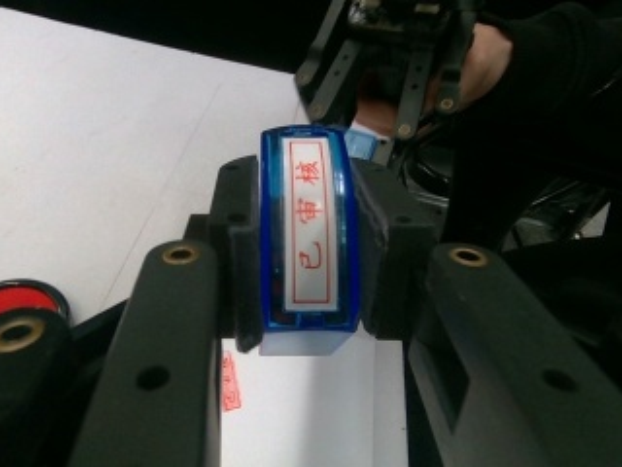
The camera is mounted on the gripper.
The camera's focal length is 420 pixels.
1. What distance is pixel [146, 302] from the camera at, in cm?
6.2
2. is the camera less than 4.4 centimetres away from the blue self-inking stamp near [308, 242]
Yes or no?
no
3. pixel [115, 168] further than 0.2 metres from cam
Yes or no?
yes
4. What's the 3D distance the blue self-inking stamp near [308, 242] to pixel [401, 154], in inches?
4.9
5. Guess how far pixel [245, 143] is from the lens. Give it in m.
0.408
